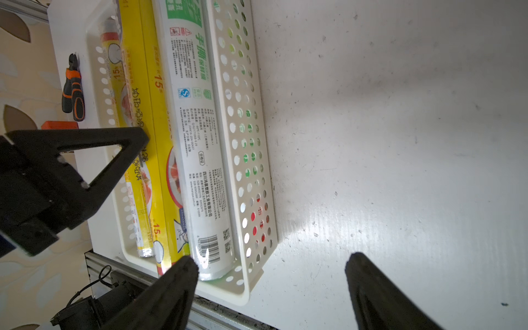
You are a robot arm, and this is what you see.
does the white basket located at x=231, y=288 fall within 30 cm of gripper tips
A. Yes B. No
A. Yes
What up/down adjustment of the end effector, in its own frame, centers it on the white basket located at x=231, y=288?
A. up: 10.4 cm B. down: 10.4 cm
B. down: 10.4 cm
